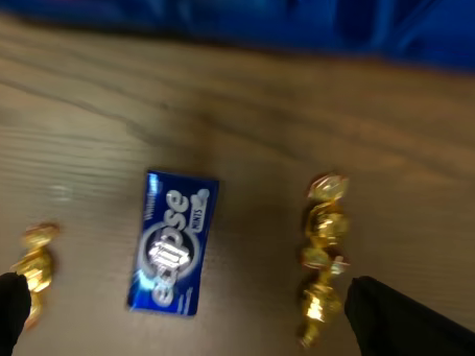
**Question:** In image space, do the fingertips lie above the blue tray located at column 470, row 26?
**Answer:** no

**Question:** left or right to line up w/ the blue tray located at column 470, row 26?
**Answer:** right

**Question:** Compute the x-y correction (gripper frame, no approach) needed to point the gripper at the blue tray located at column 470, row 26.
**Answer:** 14.9 cm right, 5.6 cm up

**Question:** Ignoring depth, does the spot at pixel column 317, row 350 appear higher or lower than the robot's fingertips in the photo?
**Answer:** lower

